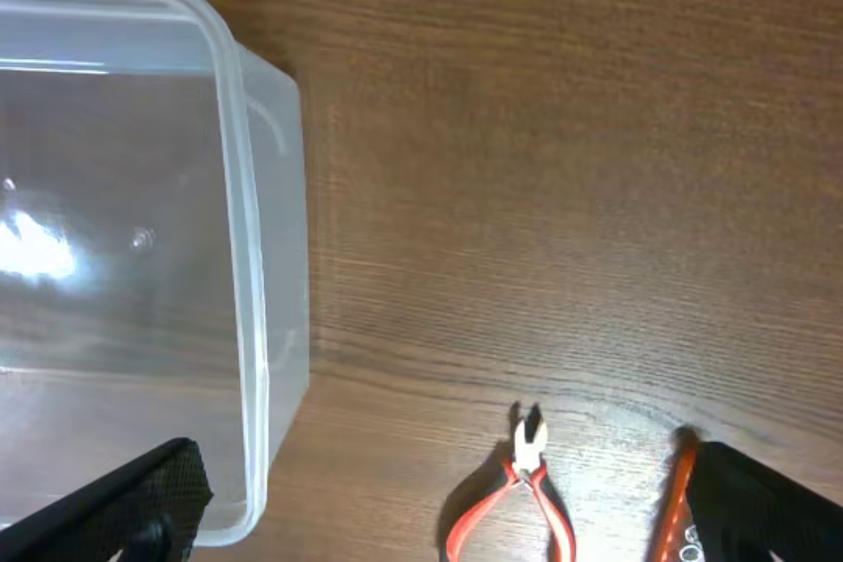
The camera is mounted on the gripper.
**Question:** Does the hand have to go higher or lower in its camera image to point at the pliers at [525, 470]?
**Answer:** Down

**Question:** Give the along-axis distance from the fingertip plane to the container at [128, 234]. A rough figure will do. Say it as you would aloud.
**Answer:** One hundred seventy-one millimetres

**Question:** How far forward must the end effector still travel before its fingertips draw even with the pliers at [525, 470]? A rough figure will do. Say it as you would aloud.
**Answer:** One hundred thirty-eight millimetres

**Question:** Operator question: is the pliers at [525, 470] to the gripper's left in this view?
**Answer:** No

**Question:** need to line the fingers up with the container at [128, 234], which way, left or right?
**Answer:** Left

